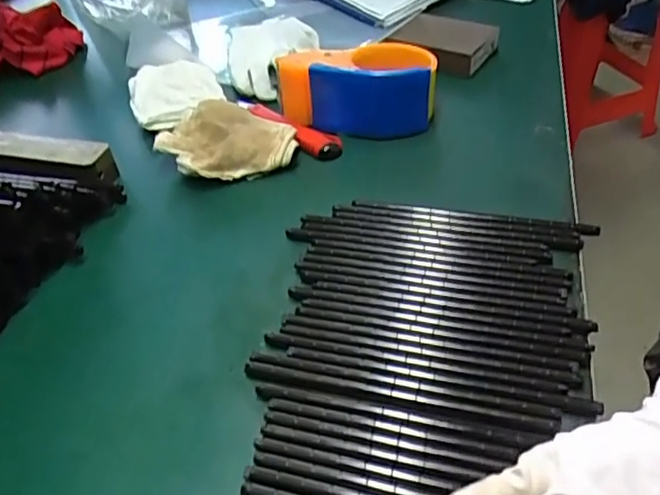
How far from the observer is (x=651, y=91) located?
1.902m

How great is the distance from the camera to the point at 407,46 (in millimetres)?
542

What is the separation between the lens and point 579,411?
314mm

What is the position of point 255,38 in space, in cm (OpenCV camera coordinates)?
(-8.7, -24.5, 69.9)

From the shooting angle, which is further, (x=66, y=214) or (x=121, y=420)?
(x=66, y=214)

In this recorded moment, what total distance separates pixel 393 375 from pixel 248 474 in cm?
9.5

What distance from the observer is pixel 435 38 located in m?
0.633

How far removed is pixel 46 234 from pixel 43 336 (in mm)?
78

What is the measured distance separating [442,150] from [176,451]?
33.4 centimetres

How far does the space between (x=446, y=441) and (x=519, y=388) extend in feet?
0.170

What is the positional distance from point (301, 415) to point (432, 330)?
9.4 centimetres

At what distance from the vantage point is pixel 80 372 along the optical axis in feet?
1.190

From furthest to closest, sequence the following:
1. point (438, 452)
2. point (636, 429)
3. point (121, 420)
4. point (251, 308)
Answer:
point (251, 308) > point (121, 420) > point (438, 452) > point (636, 429)

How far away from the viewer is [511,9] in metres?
0.737

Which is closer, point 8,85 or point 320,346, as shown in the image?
point 320,346

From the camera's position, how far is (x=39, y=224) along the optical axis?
411 mm

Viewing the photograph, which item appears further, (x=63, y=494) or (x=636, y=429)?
(x=63, y=494)

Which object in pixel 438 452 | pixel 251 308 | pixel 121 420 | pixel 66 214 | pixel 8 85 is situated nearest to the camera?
pixel 438 452

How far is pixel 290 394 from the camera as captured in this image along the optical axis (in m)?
0.335

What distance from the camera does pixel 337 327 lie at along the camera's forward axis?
1.198 feet

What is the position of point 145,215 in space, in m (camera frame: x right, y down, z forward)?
(-0.149, -0.026, 0.482)

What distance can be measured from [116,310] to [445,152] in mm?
299

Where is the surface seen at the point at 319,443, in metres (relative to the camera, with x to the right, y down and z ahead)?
(-0.006, 0.102, 0.310)
